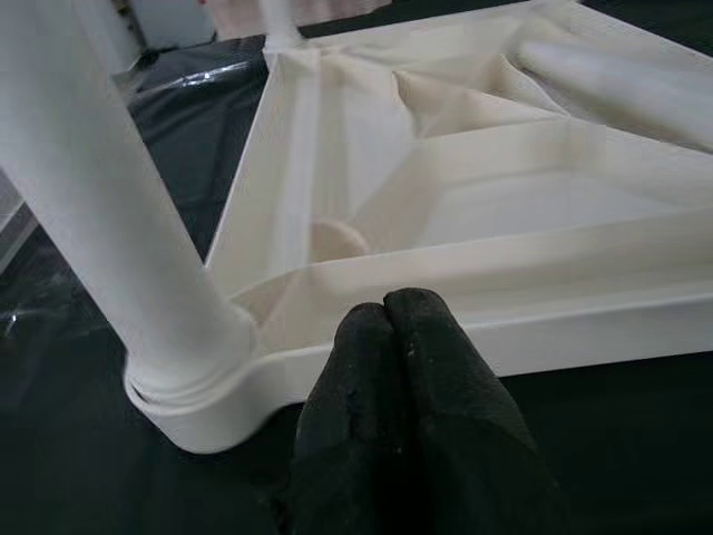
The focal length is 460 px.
From where the picture was taken, pixel (384, 369) is about 6.9 centimeters away.
distance from pixel (384, 369) to pixel (13, 55) is roughly 12.2 centimeters
Pixel (120, 440) appears at a camera distance of 20.4 centimeters.
